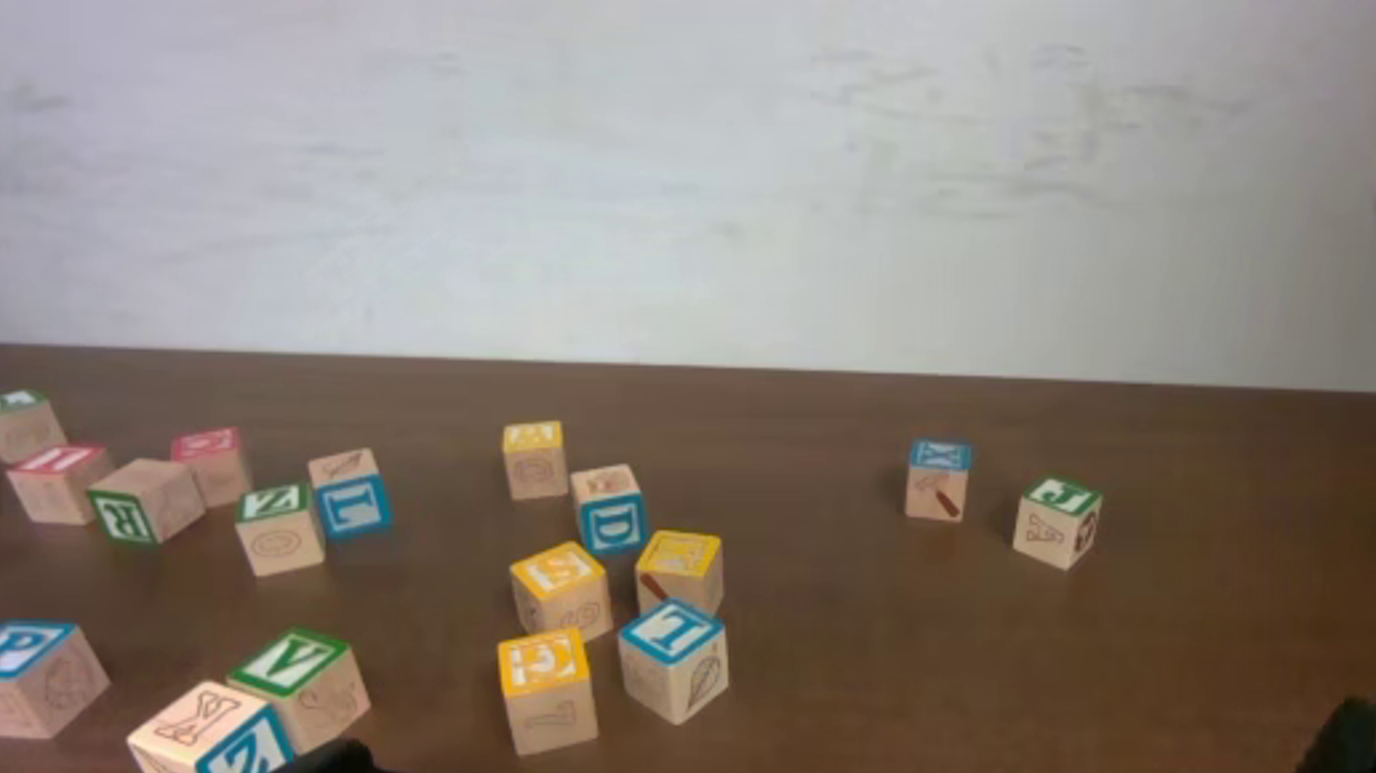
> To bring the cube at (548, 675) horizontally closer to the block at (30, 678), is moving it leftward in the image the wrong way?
No.
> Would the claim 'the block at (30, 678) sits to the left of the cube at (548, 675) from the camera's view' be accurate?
Yes.
